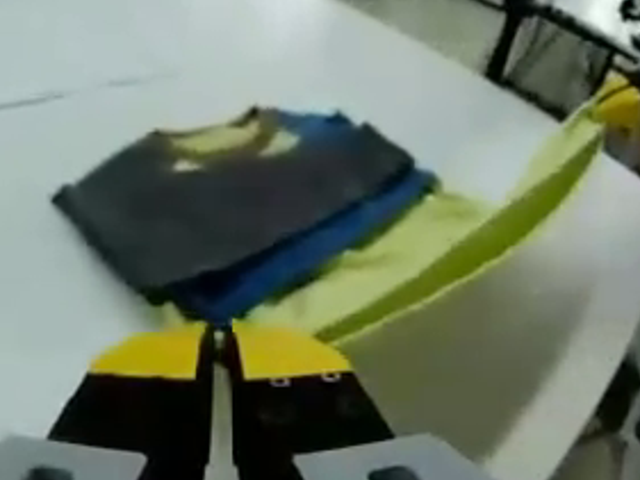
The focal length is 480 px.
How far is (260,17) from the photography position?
756 mm

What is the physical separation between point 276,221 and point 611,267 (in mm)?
356

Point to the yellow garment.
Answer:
(470,235)

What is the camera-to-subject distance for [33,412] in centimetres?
23.3

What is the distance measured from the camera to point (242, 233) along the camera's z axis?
0.360 meters

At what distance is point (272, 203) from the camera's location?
1.306 feet

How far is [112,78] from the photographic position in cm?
51.1

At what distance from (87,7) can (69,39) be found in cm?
14.5

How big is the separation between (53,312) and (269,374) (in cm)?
25.1

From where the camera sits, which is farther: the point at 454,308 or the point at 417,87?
the point at 417,87

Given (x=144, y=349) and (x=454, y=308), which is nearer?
(x=144, y=349)

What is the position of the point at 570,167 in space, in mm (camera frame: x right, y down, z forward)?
(176, -39, 303)

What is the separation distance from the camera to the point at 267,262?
1.146 feet

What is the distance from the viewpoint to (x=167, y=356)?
97mm

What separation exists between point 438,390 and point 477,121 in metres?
0.415

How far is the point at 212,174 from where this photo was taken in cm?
41.8

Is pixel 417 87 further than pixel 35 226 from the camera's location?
Yes

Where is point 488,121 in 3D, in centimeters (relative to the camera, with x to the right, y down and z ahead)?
(23.6, -14.8, 62.5)
